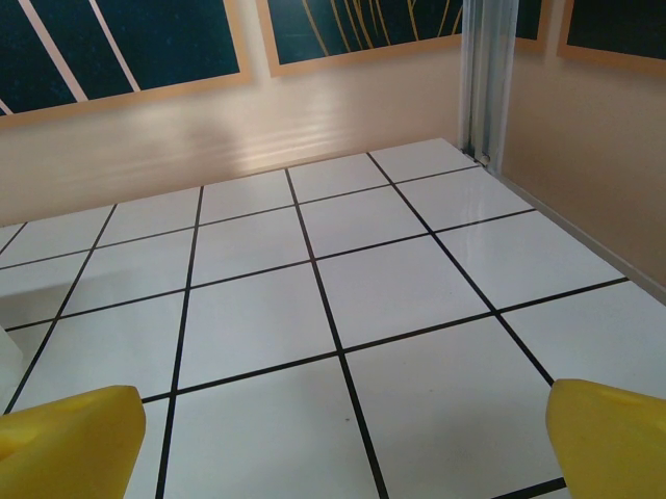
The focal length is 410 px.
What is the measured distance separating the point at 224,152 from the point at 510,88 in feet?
1.090

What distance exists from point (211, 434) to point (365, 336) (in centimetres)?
10.3

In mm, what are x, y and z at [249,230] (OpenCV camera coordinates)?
(-77, -22, 381)

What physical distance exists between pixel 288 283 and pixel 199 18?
0.289 metres

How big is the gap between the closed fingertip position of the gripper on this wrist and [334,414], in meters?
0.130

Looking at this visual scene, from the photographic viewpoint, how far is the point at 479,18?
0.440 metres

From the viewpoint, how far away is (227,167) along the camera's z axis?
0.486 m

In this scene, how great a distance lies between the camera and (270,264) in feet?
1.090

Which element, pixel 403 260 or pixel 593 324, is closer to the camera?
pixel 593 324

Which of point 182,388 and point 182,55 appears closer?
point 182,388

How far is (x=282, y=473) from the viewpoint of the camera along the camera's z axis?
190 mm

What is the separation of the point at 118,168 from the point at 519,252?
1.388 ft

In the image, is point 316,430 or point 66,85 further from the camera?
point 66,85

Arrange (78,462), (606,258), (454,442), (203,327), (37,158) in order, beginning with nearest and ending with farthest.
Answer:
(78,462), (454,442), (203,327), (606,258), (37,158)

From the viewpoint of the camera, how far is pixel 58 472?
0.067m

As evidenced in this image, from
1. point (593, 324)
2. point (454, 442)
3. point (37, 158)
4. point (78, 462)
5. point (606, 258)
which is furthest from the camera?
point (37, 158)

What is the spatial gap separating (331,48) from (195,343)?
0.342m

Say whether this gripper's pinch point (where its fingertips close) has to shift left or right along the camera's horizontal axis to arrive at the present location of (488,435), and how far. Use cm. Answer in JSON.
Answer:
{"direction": "right", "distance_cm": 7.1}

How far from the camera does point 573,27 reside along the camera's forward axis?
360 millimetres

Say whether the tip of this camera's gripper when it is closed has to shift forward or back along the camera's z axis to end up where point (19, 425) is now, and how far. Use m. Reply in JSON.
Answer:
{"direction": "back", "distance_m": 0.021}

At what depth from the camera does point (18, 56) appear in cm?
39.0

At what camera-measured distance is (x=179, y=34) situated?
1.334ft

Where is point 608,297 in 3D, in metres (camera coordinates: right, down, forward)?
(0.172, 0.027, 0.254)

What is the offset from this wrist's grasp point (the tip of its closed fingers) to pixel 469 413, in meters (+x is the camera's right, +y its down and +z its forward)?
(0.066, 0.045, 0.110)

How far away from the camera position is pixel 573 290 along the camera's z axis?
0.864ft

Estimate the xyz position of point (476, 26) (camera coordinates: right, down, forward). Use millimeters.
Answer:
(157, -249, 446)

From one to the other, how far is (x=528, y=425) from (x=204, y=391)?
172 millimetres
